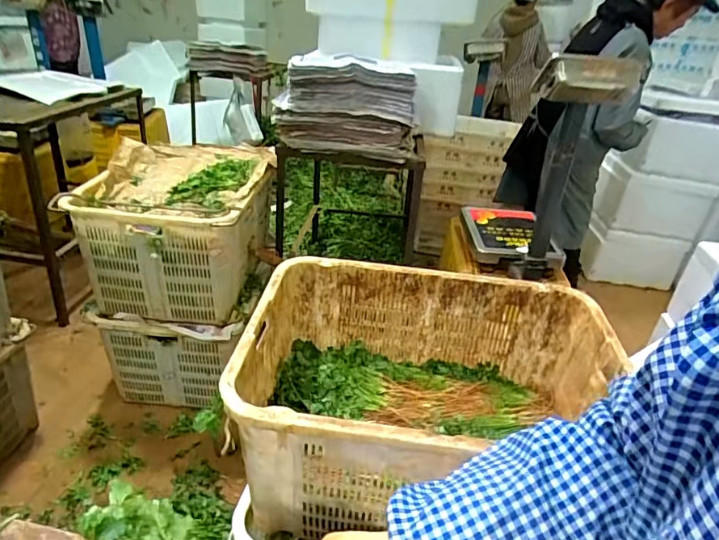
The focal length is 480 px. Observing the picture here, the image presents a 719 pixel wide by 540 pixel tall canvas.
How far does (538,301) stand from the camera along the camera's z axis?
1.058 metres

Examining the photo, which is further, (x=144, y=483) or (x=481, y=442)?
(x=144, y=483)

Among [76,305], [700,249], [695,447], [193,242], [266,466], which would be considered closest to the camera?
[695,447]

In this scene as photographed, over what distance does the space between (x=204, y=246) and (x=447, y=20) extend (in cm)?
152.7

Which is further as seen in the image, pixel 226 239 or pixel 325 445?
pixel 226 239

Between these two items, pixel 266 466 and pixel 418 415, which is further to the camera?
pixel 418 415

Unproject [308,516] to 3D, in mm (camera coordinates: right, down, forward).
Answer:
(-87, 420, 819)

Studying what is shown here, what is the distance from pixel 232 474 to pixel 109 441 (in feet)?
1.335

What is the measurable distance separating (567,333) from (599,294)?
1.771 meters

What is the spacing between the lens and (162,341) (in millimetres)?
1446

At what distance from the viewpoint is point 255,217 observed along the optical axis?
5.215 ft

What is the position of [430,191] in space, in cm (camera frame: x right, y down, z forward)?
(37.9, -41.8, 258.1)

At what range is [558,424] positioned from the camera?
361mm

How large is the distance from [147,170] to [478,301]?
1.175 meters

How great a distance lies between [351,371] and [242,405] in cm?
44.1

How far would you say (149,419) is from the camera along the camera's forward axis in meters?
1.566

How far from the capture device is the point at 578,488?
32.7cm

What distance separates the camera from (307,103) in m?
1.522

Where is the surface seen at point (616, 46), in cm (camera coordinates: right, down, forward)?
(97.5, -84.7, 182.5)

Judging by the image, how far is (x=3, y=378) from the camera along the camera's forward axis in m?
1.332

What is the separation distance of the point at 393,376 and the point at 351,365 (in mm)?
103

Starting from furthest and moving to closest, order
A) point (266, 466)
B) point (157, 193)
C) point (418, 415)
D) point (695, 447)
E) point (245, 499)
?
point (157, 193)
point (418, 415)
point (245, 499)
point (266, 466)
point (695, 447)

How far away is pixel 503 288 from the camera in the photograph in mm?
1056
